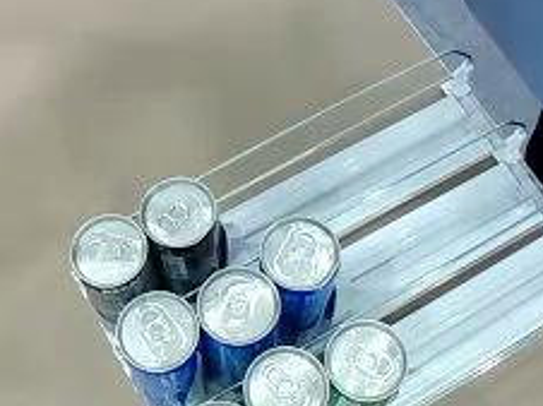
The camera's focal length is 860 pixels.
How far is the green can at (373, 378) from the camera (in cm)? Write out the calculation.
True span ≈ 4.4 cm
Edges: (329, 377), (401, 380)
Span in the image = √((401 - 329)² + (380 - 377)²) = 72 px
Distance = focal length × true span / span in the image = 860 × 4.4 / 72 = 52.6 cm
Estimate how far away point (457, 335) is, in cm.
67.4
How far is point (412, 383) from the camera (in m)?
0.658
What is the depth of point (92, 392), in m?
0.657
